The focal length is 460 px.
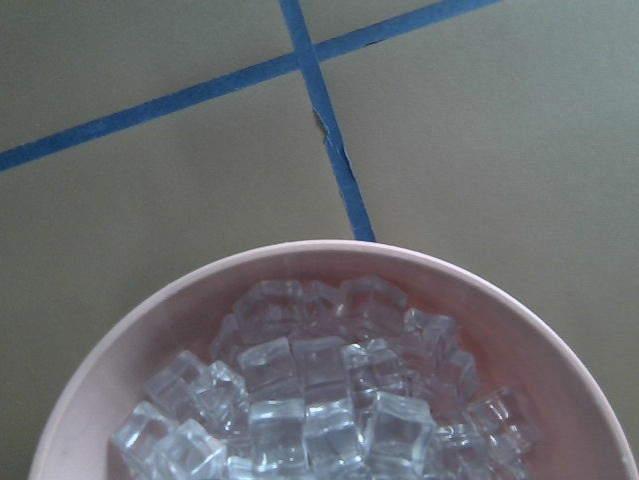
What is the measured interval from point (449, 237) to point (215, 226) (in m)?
0.126

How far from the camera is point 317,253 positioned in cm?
15.7

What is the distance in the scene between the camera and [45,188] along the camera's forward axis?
255 millimetres

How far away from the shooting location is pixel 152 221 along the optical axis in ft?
0.827

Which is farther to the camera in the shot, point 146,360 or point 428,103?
point 428,103

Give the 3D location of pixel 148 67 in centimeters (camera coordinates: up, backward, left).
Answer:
(9.4, -25.5, 9.5)

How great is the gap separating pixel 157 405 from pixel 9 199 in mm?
151

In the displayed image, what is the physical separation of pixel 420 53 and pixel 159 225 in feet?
0.556

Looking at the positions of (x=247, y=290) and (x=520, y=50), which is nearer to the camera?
(x=247, y=290)

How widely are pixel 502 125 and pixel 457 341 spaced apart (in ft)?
0.393

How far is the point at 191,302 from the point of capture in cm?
17.2

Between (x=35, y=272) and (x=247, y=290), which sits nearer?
(x=247, y=290)

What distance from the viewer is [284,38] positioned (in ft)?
0.826

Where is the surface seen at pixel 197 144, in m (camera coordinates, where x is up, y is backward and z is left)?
(0.051, -0.252, 0.067)

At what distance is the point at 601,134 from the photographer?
0.244 m

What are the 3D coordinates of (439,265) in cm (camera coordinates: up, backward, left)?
(-0.9, -14.6, -3.8)

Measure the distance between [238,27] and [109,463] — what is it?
0.221 metres

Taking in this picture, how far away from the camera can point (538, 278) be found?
24.3cm

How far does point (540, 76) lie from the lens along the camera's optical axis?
24.6cm

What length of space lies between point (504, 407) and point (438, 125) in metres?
0.143

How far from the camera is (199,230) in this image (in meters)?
0.251
